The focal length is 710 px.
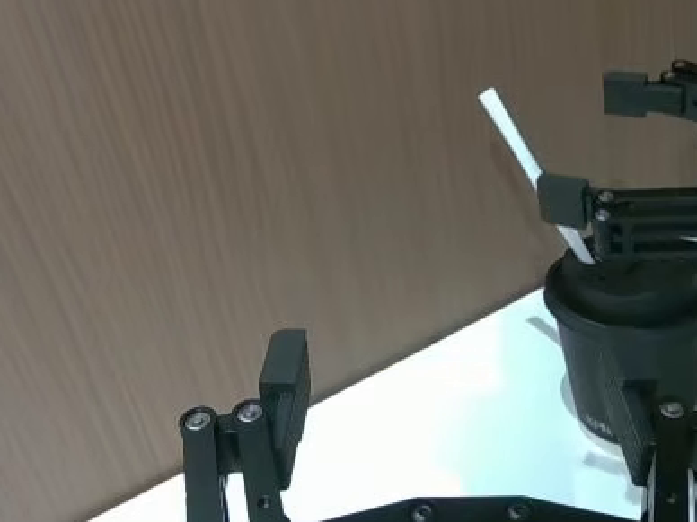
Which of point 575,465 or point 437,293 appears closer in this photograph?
point 575,465

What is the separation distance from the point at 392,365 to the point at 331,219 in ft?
0.41

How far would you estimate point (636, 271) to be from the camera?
1.125 ft

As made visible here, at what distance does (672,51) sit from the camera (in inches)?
20.99

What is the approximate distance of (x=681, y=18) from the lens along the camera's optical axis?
524 mm

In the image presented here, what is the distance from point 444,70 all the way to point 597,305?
0.19m

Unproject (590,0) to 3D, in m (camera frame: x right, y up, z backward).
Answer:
(0.171, 0.185, -0.475)

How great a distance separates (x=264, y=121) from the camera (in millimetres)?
397

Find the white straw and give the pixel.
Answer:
[520,146]

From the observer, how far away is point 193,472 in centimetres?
15.5

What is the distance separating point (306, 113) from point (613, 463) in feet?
0.85

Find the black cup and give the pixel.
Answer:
(633, 350)

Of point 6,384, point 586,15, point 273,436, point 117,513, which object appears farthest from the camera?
point 586,15

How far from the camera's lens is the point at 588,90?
0.51 m

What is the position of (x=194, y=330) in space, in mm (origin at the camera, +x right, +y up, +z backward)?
(-87, -40, -424)

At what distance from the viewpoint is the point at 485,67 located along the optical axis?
454 millimetres

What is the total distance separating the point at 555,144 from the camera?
1.667 ft

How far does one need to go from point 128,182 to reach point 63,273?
0.06 m

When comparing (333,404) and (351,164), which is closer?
(351,164)
